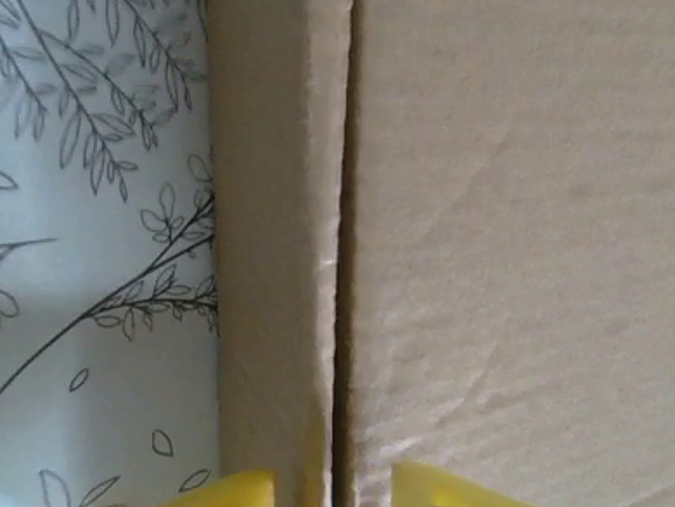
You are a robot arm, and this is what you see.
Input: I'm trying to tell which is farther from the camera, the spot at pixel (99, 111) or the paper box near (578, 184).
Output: the paper box near (578, 184)
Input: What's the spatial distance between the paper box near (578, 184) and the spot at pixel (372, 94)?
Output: 53 mm
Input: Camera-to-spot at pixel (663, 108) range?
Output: 141 mm
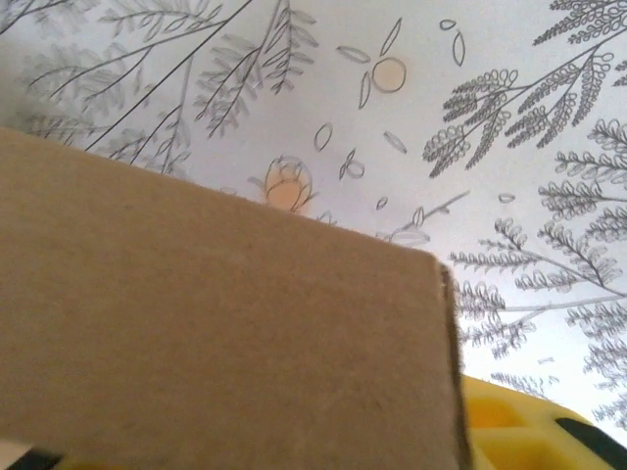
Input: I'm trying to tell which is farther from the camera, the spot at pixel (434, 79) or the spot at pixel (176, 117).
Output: the spot at pixel (176, 117)
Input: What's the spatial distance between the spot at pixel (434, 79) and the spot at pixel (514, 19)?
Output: 23 mm
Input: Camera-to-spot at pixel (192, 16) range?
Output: 113 mm
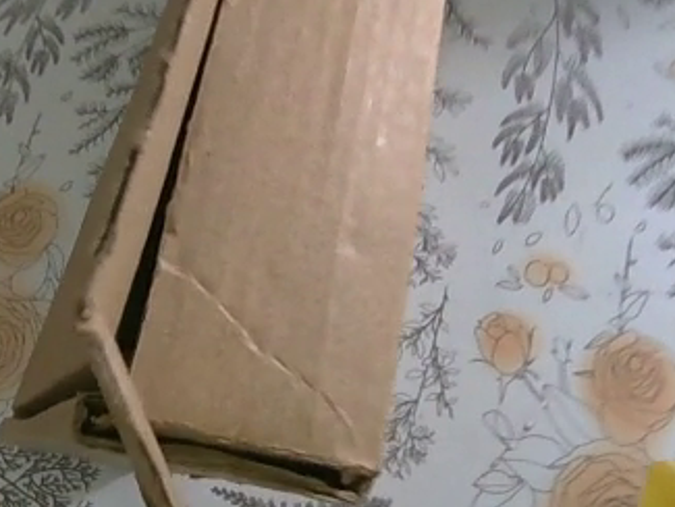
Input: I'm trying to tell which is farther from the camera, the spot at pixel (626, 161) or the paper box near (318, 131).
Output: the spot at pixel (626, 161)
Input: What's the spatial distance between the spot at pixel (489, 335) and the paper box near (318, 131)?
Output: 150 mm
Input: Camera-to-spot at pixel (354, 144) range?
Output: 116 mm
